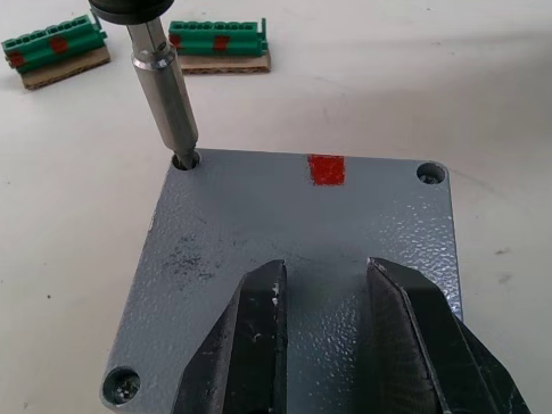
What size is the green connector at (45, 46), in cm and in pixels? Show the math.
Physical size ≈ 4.7 cm
Edge pixels: (6, 59), (101, 28)
Apparent size = √((101 - 6)² + (59 - 28)²) = 100 px
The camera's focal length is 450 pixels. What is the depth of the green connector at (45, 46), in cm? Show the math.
Depth = focal length · physical size / apparent size = 450 · 4.7 / 100 = 21.1 cm
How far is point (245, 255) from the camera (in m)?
0.106
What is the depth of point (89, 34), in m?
0.218
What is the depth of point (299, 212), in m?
0.112
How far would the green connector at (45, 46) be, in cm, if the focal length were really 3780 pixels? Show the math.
Depth = focal length · physical size / apparent size = 3780 · 4.7 / 100 = 177.7 cm
